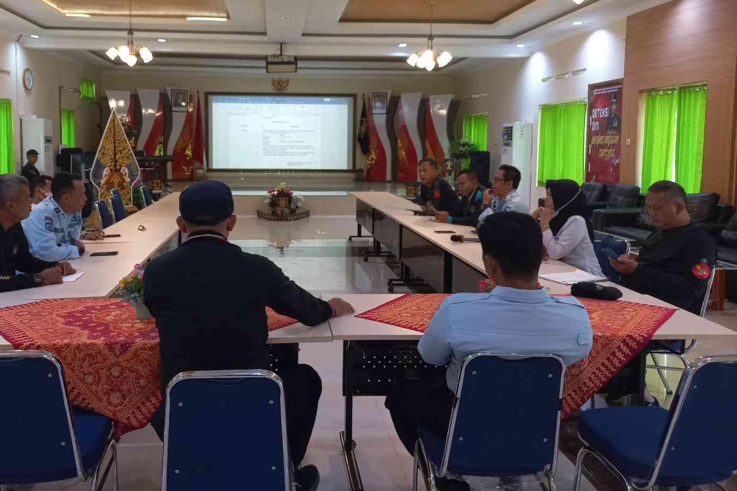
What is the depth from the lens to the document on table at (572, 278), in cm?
295.7
